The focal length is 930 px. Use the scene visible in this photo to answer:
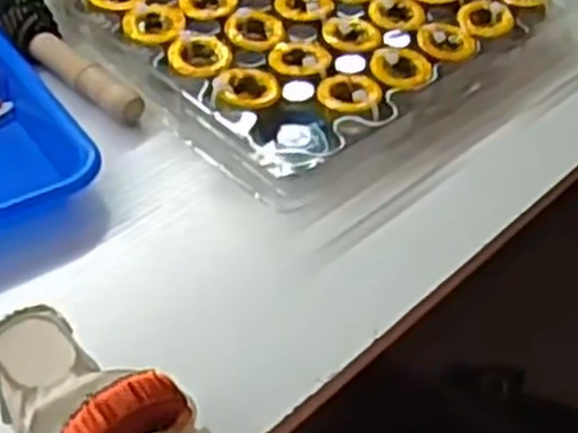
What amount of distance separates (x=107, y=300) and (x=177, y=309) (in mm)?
36

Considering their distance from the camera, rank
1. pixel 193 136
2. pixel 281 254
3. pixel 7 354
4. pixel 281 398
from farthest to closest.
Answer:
1. pixel 193 136
2. pixel 281 254
3. pixel 281 398
4. pixel 7 354

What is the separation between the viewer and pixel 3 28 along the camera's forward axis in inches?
24.46

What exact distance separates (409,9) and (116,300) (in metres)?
0.292

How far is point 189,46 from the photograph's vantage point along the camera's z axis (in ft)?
1.954

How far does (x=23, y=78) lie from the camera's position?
594 mm

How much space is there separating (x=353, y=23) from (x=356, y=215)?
0.475ft

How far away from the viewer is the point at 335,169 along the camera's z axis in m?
0.571

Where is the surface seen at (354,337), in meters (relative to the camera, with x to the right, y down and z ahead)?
(0.034, 0.063, 0.484)

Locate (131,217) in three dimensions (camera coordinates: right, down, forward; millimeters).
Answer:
(-90, 0, 546)

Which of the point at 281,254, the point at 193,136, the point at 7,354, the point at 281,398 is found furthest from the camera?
the point at 193,136

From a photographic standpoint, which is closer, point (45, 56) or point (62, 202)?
point (62, 202)

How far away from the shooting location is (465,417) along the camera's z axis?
2.980ft

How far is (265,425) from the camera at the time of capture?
445 millimetres

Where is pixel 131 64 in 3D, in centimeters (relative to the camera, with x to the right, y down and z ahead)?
(-10.0, -9.7, 60.1)

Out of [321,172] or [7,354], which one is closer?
[7,354]

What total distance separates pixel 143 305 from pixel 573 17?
14.92 inches

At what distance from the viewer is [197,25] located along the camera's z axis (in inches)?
24.38

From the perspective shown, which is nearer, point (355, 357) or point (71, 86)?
point (355, 357)

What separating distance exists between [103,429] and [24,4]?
413mm

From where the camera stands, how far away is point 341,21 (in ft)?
2.030

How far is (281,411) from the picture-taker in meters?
0.451

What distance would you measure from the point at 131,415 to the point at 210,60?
1.097 ft
